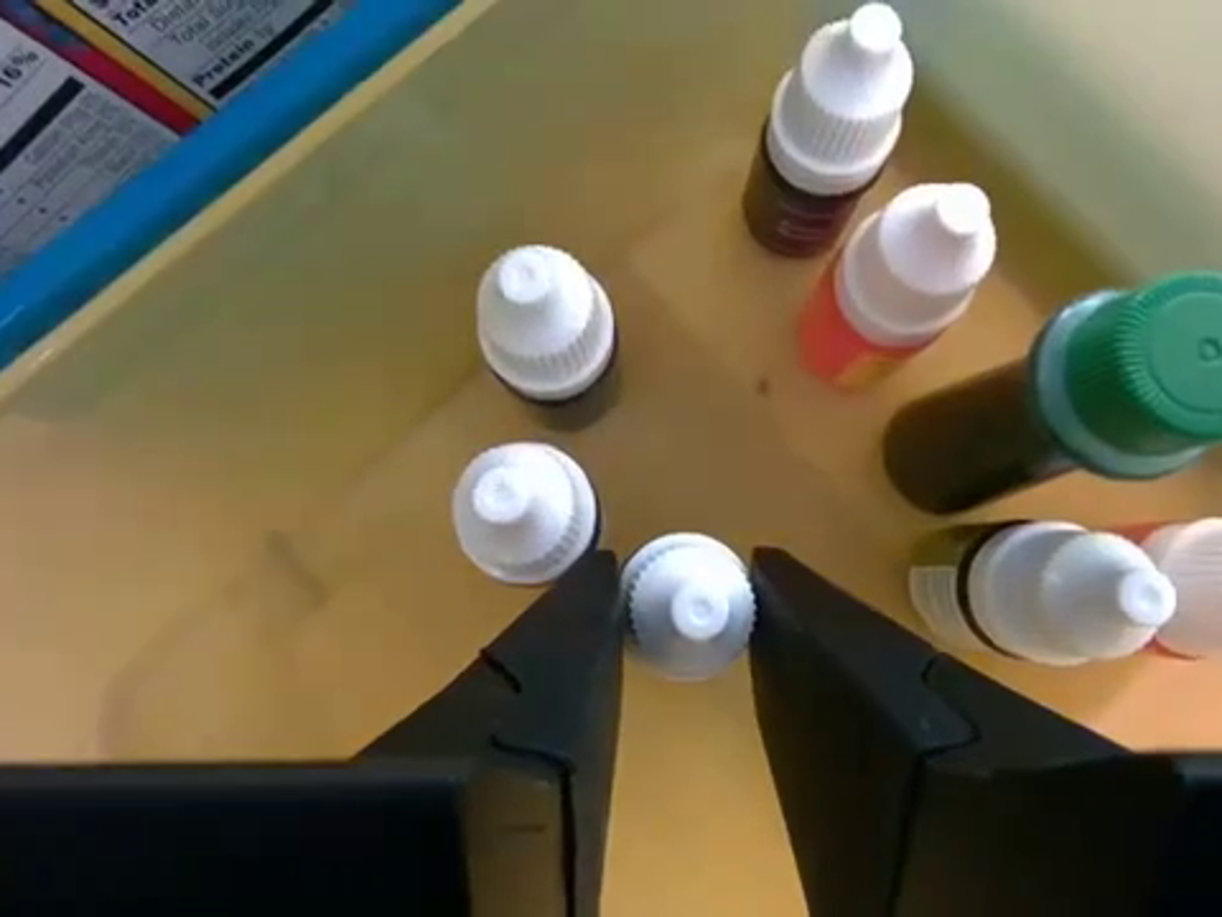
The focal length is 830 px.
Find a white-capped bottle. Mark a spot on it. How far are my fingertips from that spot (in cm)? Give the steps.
Where the fingertips would meet: pixel (699, 596), depth: about 10.9 cm
White-capped bottle: pixel (1047, 594), depth: about 9.6 cm
Forward = object depth - fingertip depth = 9.6 - 10.9 = -1.3 cm
Right of the fingertips: about 4.0 cm
Down from the fingertips: about -0.2 cm
Distance = sqrt(forward^2 + right^2 + down^2) = sqrt((-1.3)^2 + 4.0^2 + (-0.2)^2) = 4.2 cm
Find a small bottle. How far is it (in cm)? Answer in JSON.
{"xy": [1149, 380], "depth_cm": 7.3}
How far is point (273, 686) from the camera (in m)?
0.132
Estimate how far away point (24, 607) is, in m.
0.133
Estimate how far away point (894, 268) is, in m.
0.102
